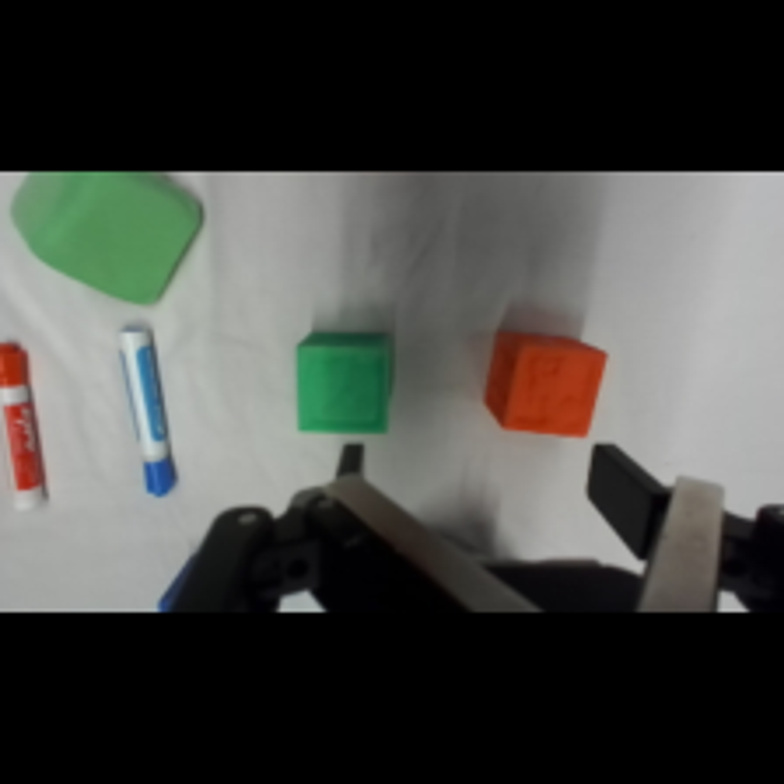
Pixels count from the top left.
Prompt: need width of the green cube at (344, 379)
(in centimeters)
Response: 5.4 cm

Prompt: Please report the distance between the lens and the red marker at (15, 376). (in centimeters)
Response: 28.8 cm

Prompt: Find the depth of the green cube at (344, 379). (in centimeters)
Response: 25.1 cm

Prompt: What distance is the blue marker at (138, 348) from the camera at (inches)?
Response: 11.0 in

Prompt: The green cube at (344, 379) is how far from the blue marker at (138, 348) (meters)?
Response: 0.144 m

